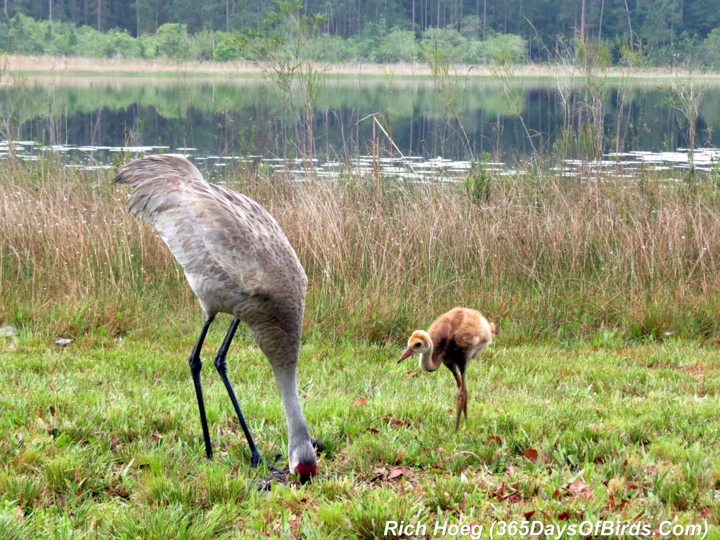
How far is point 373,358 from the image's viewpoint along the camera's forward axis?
42.0ft

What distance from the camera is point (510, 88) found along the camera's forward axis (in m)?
20.5

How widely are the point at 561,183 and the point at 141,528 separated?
14149mm

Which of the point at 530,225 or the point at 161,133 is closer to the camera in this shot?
the point at 530,225

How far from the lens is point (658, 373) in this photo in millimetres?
11453

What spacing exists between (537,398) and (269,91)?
46.2 metres

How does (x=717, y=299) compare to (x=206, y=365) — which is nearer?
(x=206, y=365)

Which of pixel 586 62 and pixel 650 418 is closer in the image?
pixel 650 418

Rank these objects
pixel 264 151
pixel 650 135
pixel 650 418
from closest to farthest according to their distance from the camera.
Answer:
pixel 650 418 → pixel 264 151 → pixel 650 135

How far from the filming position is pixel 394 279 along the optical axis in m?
15.2

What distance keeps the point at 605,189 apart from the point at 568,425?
1047 centimetres

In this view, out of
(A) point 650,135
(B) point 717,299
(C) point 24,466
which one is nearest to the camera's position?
(C) point 24,466

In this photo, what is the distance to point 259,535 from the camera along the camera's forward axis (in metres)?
6.20

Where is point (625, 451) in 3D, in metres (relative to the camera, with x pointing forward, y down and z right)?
(7.68, 0.91, 1.34)

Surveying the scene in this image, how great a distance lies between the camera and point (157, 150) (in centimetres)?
3606

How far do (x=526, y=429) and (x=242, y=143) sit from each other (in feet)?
53.0

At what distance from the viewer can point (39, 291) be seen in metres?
14.7

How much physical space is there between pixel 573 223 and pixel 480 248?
1338 mm

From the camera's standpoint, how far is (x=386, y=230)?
16437mm

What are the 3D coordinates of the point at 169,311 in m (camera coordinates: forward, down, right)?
(14.60, 0.40, -1.83)

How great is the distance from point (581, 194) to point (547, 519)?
12.5 metres

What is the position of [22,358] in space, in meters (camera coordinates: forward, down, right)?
(11.69, 0.68, -2.58)

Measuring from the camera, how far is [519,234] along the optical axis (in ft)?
54.1
